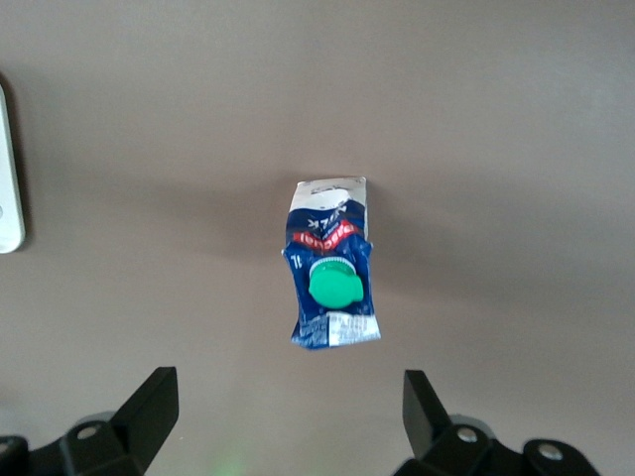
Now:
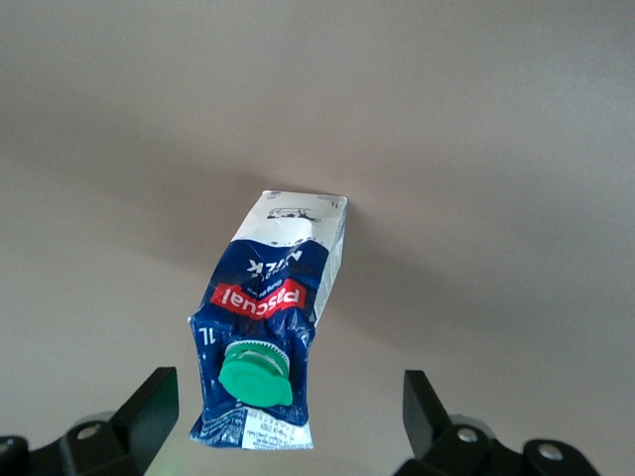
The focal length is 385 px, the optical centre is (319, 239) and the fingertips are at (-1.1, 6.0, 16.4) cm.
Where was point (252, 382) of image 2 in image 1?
[333, 286]
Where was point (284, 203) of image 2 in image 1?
[319, 185]
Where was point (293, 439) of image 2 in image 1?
[366, 330]
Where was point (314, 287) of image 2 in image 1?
[361, 226]
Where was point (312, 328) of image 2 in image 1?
[368, 244]
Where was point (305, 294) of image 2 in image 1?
[357, 228]
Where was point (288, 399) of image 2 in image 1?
[360, 294]
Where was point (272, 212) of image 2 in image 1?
[313, 190]
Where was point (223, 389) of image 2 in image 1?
[312, 298]
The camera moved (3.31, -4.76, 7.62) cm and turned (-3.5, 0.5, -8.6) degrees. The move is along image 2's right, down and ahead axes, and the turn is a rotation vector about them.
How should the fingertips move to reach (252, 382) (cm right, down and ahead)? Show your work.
In image 1: (333, 286)
Lens distortion: small
With the camera's turn undone = (333, 286) rotated by (3.5, -0.5, 8.6) degrees = (324, 264)
Parallax in y = 264 − 382 = -118 px
Pixels from centre = 264 − 239 = 25 px
Depth = (focal length × move down − pixels from centre × move ahead) ÷ parallax = (385 × (-4.76) − 25 × 7.62) ÷ (-118) = (-1832.6 − 190.5) ÷ (-118) = -2023.1 ÷ (-118) = 17.1 cm
Right of the camera = (x − centre x) × depth ÷ focal length = (252 − 319) × 17.1 ÷ 385 = -3.0 cm
Down from the camera = (y − centre y) × depth ÷ focal length = (382 − 239) × 17.1 ÷ 385 = 6.4 cm
Offset = (right, down, depth) − fingertips = (-3.0, 6.4, 17.1) − (-1.1, 6.0, 16.4) = (-1.9, 0.4, 0.7) cm
Between the fingers? maybe
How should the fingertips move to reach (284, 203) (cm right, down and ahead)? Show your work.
In image 1: (319, 185)
Lens distortion: small
With the camera's turn undone = (319, 185) rotated by (3.5, -0.5, 8.6) degrees = (326, 161)
Parallax in x = 326 − 284 = 42 px
Pixels from centre = 326 − 319 = 7 px
Depth = (focal length × move right − pixels from centre × move ahead) ÷ parallax = (385 × 3.31 − 7 × 7.62) ÷ 42 = (1274.35 − 53.34) ÷ 42 = 1221.01 ÷ 42 = 29.1 cm
Right of the camera = (x − centre x) × depth ÷ focal length = (284 − 319) × 29.1 ÷ 385 = -2.6 cm
Down from the camera = (y − centre y) × depth ÷ focal length = (203 − 239) × 29.1 ÷ 385 = -2.7 cm
Offset = (right, down, depth) − fingertips = (-2.6, -2.7, 29.1) − (-1.1, 6.0, 16.4) = (-1.5, -8.7, 12.7) cm
Between the fingers? no
